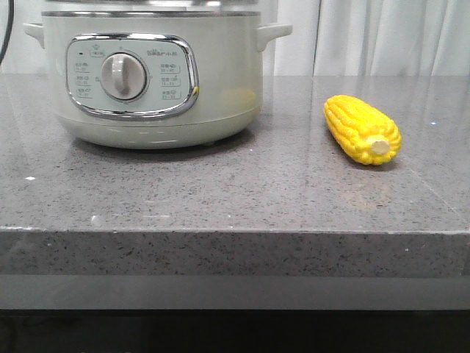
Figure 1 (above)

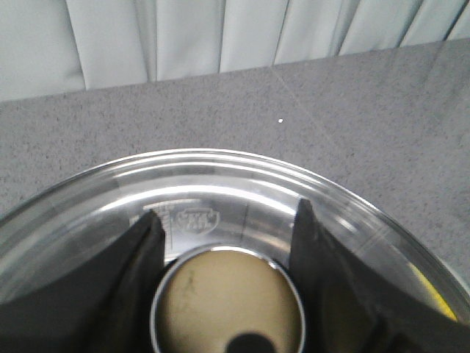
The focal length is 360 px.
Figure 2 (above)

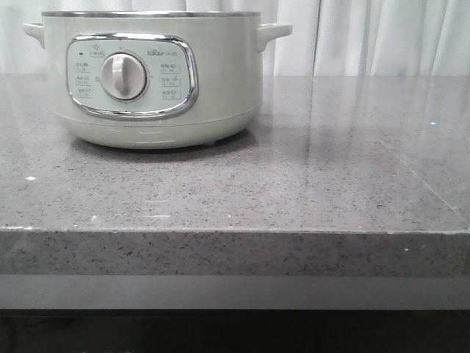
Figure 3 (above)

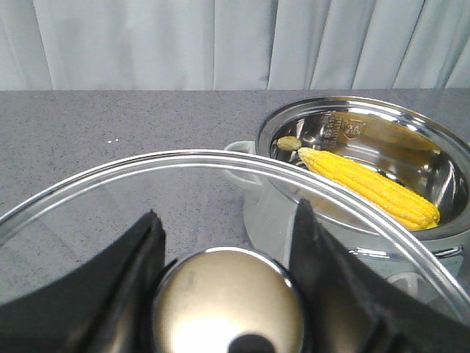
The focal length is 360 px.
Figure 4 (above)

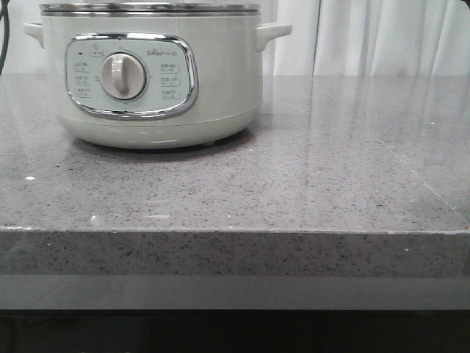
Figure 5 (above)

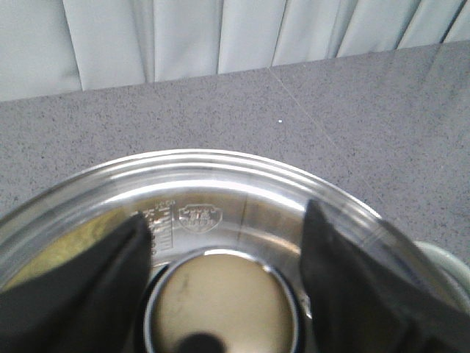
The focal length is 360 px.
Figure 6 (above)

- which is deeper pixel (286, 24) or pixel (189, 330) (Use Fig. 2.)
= pixel (286, 24)
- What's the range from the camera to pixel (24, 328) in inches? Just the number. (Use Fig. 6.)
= 2.3
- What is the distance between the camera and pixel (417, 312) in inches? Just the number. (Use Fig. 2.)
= 2.8
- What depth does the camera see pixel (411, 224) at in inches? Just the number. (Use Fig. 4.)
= 14.5
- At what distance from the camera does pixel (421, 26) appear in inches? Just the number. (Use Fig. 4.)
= 28.4
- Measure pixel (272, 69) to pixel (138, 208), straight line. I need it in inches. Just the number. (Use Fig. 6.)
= 16.5
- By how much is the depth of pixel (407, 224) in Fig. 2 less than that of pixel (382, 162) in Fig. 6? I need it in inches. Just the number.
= 2.3
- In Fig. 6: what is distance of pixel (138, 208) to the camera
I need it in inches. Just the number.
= 7.8
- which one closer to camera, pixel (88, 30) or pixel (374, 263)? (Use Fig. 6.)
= pixel (374, 263)
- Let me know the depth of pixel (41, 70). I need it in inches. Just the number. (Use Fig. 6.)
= 17.0
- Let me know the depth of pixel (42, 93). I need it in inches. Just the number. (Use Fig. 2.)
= 18.0
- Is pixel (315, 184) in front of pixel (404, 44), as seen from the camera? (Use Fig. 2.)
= yes
